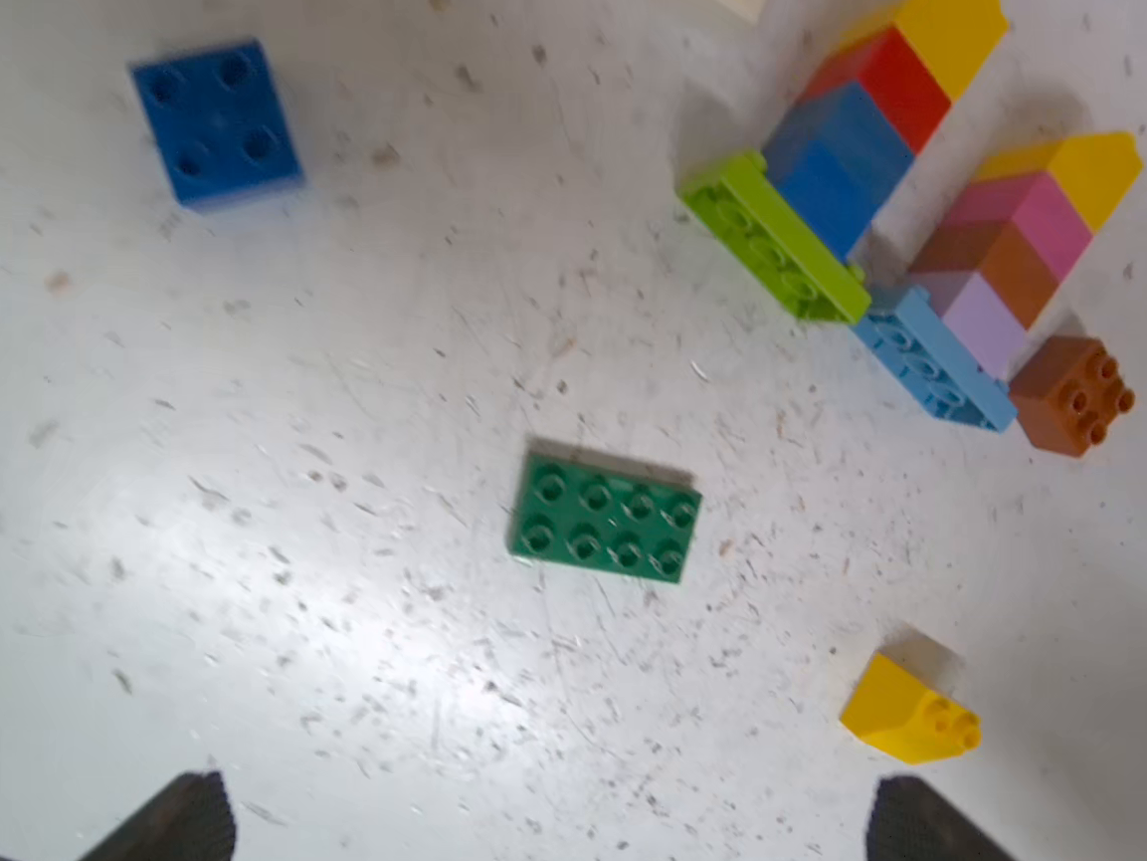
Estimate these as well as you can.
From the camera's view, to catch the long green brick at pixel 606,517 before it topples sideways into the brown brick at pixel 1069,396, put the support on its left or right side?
Right

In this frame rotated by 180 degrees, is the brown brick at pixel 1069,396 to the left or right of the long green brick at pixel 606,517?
Left

